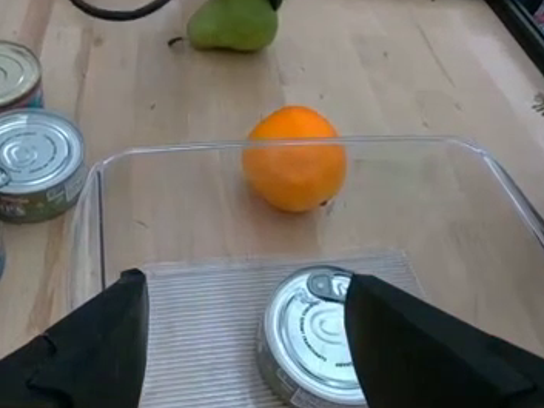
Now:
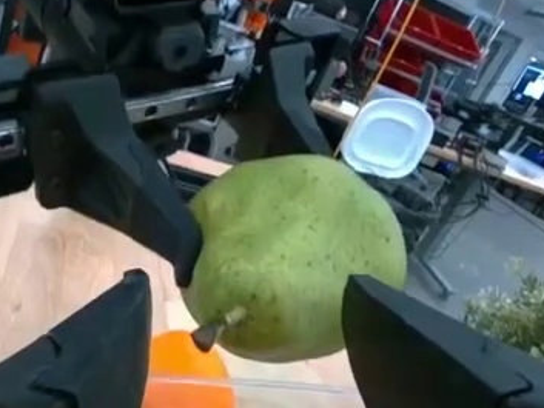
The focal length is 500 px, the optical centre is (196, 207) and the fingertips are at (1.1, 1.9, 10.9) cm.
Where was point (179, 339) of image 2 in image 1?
[289, 112]
